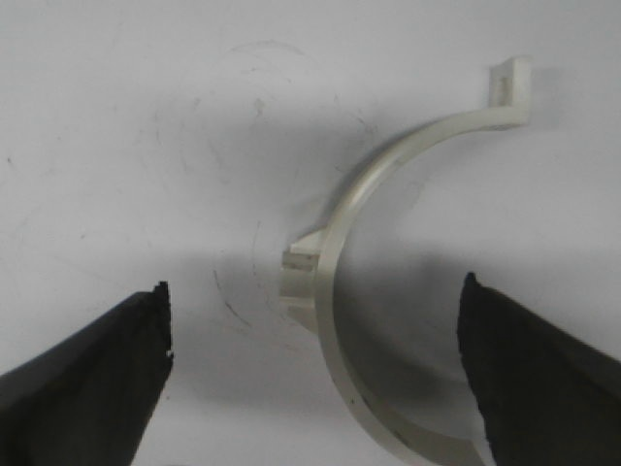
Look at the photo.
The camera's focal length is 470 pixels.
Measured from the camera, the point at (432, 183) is 165 millimetres away.
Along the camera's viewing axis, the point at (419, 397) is 169 millimetres out.
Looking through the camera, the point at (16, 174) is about 166 millimetres away.
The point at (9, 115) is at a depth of 165 millimetres.
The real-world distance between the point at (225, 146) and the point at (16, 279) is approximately 87 millimetres.
